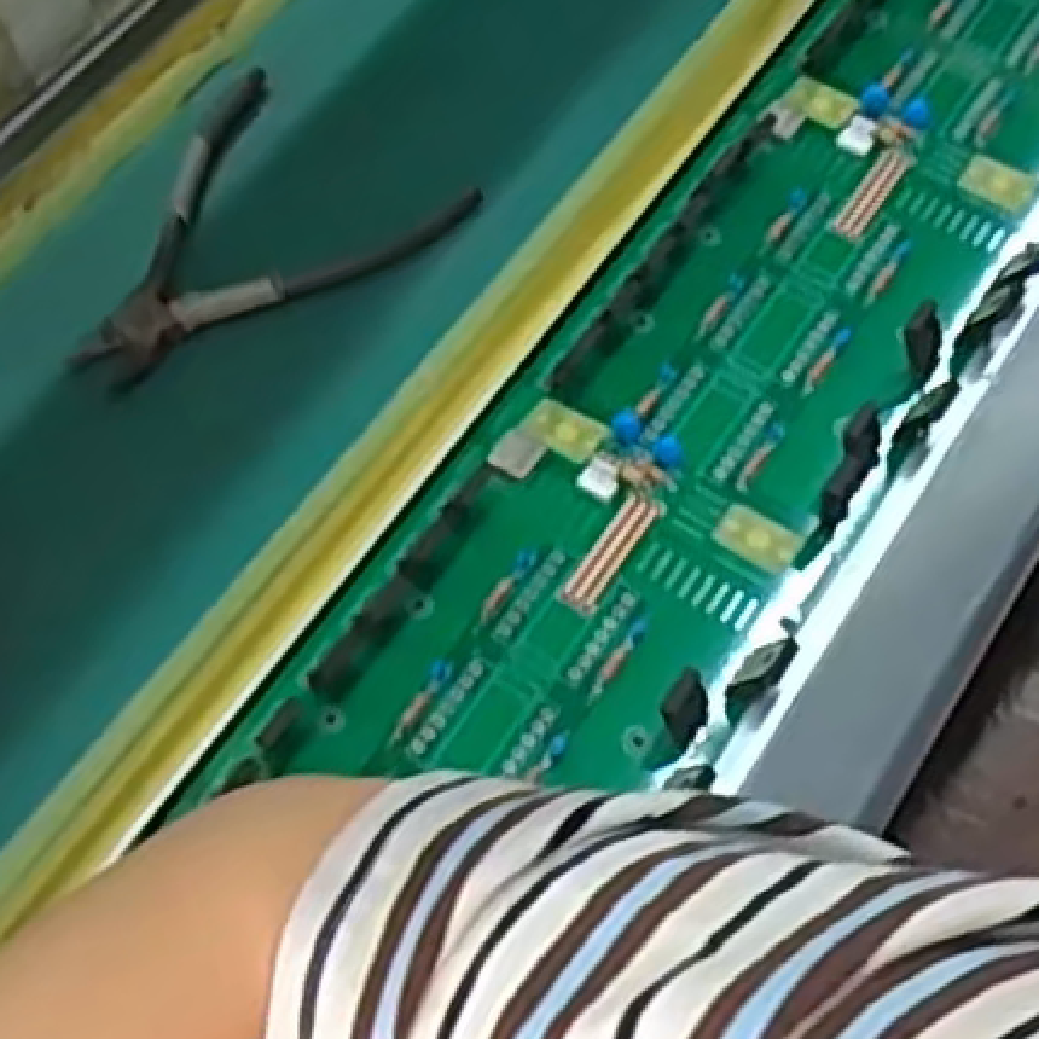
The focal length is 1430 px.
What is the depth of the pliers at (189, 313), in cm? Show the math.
Edges: (252, 69), (83, 368)
Physical size parallel to the image plane ≈ 12.3 cm
Size in pixels = √((252 - 83)² + (368 - 69)²) = 343 px
Distance from the camera = focal length × physical size / size in pixels = 1430 × 12.3 / 343 = 51.3 cm
